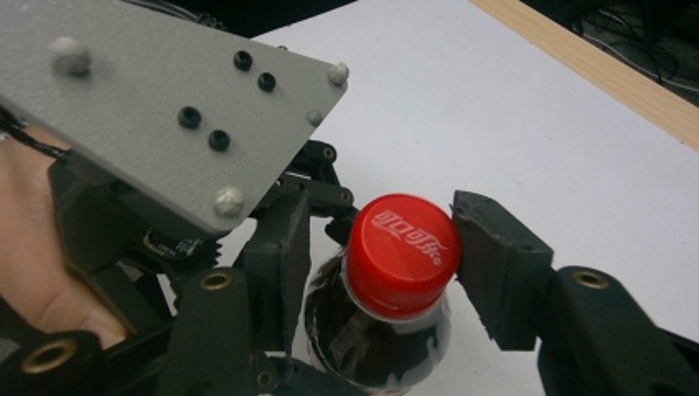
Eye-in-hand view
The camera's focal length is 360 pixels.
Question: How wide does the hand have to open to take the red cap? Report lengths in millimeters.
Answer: 33 mm

